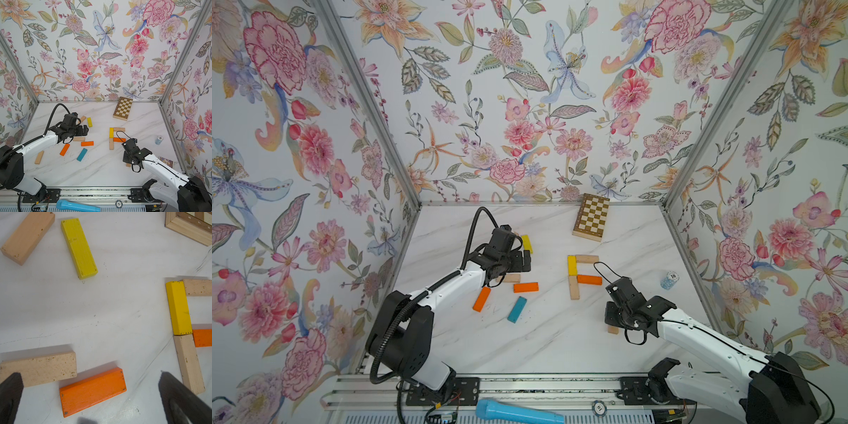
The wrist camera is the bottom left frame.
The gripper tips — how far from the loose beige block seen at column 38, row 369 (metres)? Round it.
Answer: 0.11 m, roughly.
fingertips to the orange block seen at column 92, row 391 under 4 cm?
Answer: No
